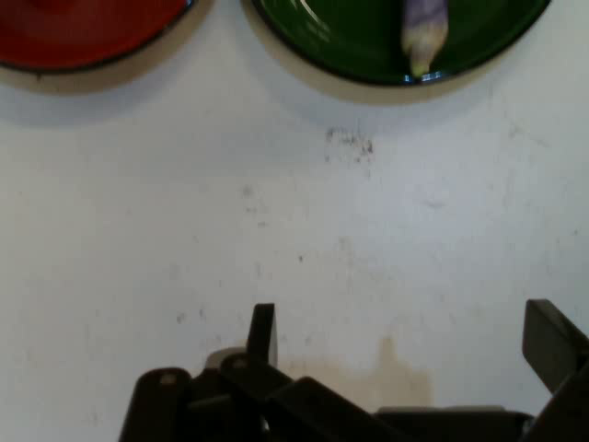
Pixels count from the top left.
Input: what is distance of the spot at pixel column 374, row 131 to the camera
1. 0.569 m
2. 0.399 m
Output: 2.
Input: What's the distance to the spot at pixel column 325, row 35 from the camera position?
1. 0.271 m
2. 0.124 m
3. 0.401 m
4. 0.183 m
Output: 3.
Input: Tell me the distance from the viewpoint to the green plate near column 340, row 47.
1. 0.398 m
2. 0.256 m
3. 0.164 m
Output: 1.
